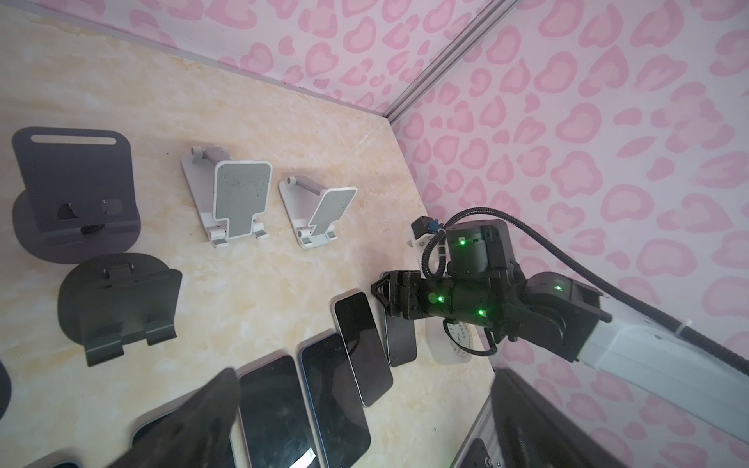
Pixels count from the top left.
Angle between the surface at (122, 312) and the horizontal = 70°
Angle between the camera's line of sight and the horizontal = 40°
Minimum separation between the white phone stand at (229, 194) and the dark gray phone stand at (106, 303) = 5 cm
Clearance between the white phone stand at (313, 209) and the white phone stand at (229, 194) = 5 cm
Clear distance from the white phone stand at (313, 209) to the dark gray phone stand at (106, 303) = 16 cm
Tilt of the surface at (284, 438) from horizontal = 2°
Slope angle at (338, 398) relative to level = 1°
